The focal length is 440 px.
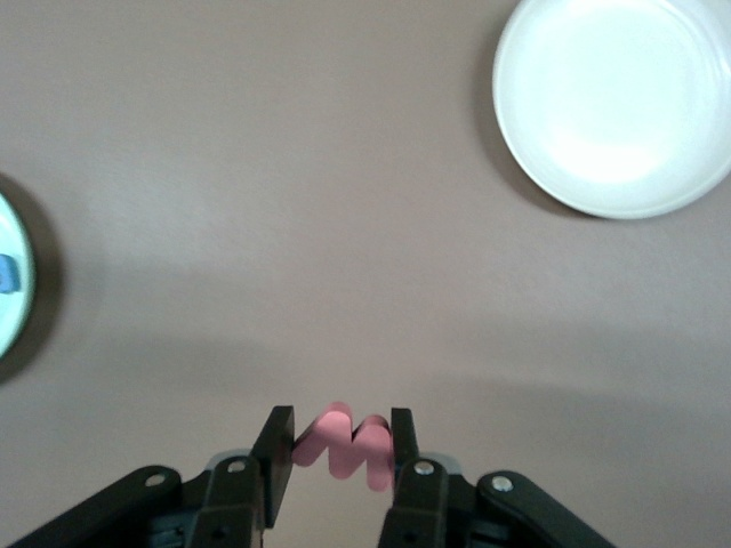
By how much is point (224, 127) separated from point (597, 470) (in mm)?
419

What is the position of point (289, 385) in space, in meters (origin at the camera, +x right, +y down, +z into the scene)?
(-0.066, 0.088, 0.366)

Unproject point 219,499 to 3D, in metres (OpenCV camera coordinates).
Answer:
(-0.034, 0.050, 0.100)

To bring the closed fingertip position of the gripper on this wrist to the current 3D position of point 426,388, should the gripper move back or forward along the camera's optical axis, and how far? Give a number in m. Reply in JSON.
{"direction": "forward", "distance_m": 0.199}

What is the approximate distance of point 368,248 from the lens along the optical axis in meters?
0.364

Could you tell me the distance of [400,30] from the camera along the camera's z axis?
362 millimetres

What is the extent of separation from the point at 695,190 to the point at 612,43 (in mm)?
132

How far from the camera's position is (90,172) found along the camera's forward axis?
369 millimetres

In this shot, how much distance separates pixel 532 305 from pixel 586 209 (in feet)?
0.279

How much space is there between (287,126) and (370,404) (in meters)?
0.240

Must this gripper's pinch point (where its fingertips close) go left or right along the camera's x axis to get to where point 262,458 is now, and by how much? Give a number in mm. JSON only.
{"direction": "left", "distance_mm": 20}

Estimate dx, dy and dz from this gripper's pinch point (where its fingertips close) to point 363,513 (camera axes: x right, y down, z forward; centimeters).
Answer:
(0.6, 13.3, 20.2)

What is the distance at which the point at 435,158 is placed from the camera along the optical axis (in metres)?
0.362

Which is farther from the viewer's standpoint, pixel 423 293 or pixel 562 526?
pixel 423 293

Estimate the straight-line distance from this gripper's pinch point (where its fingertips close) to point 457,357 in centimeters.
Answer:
21.5

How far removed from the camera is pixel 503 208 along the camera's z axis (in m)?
0.361

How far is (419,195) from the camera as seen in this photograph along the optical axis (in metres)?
0.362

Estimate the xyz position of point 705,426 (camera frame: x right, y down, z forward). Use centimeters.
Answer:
(27.4, 12.0, 35.8)

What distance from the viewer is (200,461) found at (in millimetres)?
369

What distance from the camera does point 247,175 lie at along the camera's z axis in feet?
1.199

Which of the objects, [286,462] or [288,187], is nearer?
[286,462]

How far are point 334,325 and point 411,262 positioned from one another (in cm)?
8.3

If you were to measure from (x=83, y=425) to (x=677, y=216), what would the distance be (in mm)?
523

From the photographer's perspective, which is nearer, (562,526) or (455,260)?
(562,526)

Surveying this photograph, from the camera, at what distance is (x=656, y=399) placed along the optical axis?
359 mm

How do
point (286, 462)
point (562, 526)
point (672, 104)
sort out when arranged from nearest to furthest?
point (562, 526), point (286, 462), point (672, 104)

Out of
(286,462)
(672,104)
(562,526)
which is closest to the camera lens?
(562,526)
